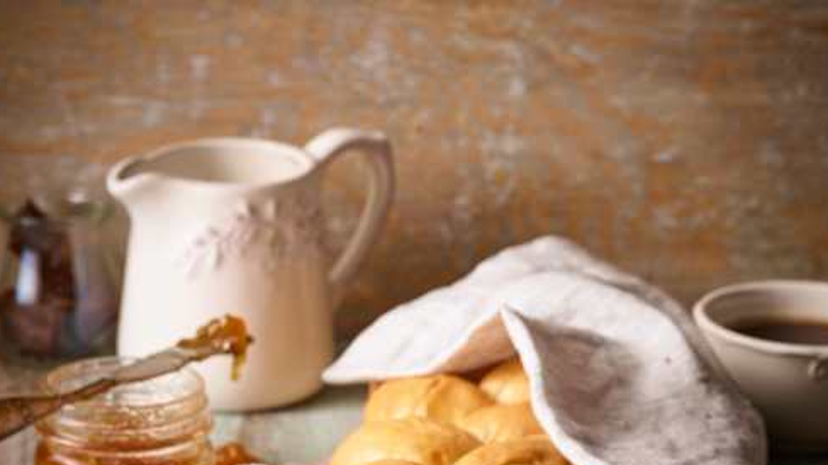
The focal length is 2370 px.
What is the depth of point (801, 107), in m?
1.458
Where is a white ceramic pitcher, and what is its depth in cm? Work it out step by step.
Location: (243, 255)
Endpoints: (209, 397), (331, 129)
Size in pixels = √((331 - 209)² + (397 - 129)²) = 294 px
Physical size ≈ 16.3 cm
Distance = focal length · physical size / size in pixels = 2370 · 16.3 / 294 = 131.4 cm
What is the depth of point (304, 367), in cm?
133.9
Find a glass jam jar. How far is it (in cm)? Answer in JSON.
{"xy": [124, 448], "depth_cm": 116.7}
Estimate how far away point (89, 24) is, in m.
1.404
